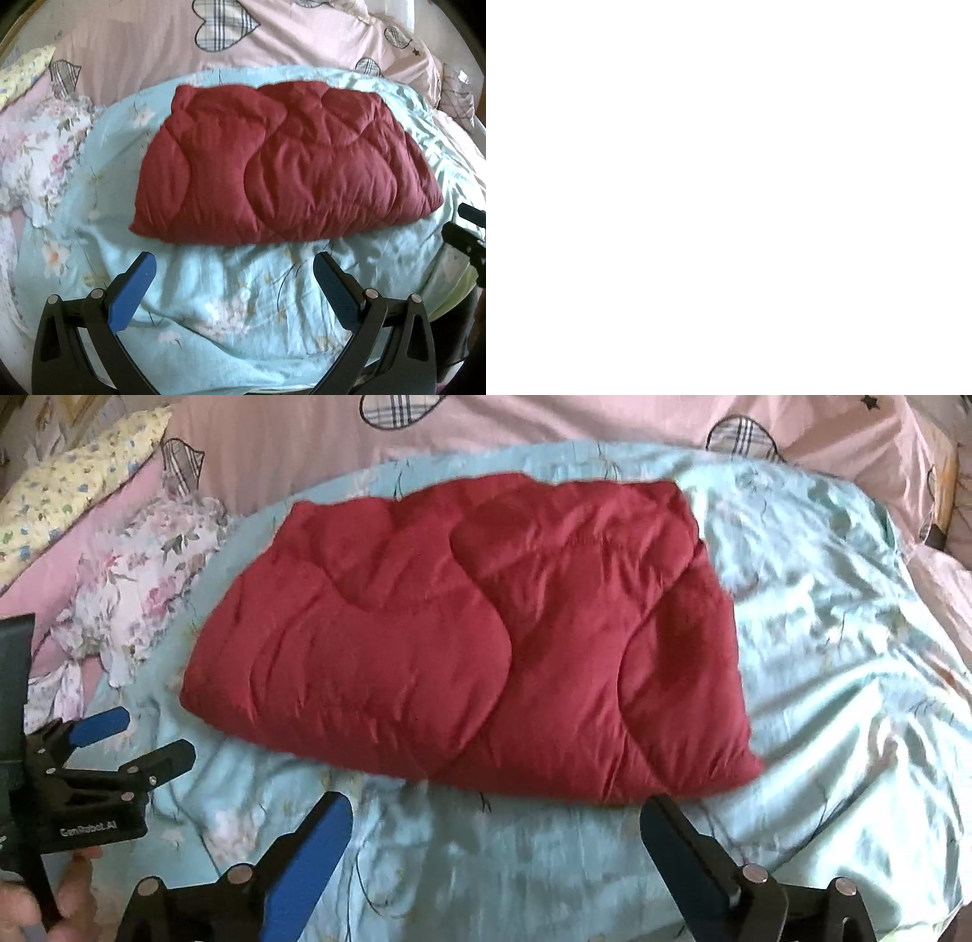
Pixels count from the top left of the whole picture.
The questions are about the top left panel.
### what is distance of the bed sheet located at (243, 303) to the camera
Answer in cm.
20.8

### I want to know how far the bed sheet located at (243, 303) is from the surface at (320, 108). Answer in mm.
296

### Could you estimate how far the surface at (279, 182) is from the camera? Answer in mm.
192

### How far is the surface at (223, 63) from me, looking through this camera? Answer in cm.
45.9

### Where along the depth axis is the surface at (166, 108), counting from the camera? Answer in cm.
43.5

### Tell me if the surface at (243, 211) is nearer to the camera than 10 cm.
no

